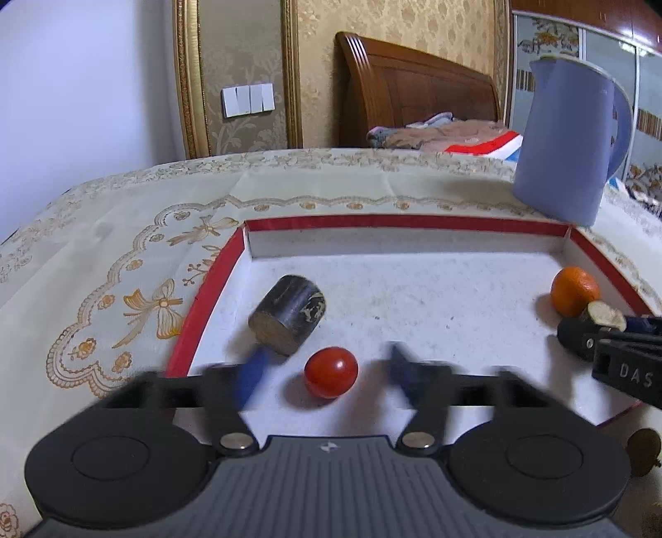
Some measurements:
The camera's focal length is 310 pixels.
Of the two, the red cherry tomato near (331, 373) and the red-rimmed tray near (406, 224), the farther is the red-rimmed tray.
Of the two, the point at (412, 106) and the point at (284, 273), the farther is the point at (412, 106).
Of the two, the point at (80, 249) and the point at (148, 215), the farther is the point at (148, 215).
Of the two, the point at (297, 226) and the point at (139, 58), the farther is the point at (139, 58).
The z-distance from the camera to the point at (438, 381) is 88mm.
